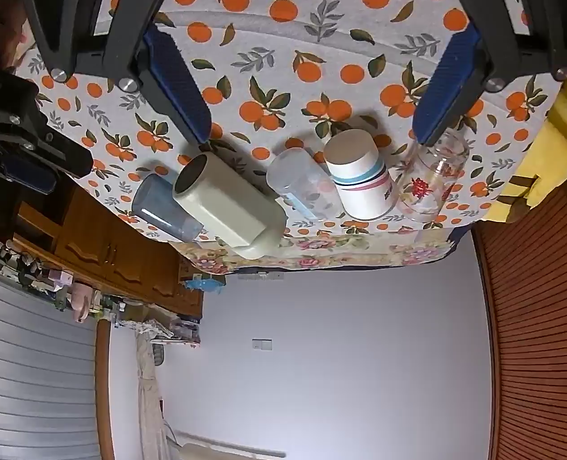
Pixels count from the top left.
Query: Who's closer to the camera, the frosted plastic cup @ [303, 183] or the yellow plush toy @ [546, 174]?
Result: the frosted plastic cup
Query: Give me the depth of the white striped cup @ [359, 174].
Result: 0.248 m
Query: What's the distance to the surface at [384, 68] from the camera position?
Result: 0.191 m
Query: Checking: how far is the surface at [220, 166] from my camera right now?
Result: 0.292 m
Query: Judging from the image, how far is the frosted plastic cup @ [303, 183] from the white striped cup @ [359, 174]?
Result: 0.060 m
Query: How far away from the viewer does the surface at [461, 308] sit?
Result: 1.843 m
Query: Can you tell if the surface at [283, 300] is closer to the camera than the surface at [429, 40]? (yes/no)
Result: no
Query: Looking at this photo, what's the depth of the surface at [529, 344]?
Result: 0.631 m
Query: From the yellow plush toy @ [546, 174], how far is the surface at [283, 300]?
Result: 2.130 m
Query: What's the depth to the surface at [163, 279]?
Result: 1.898 m
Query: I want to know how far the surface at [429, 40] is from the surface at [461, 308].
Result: 2.285 m
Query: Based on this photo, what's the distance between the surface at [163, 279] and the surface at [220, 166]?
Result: 1.859 m
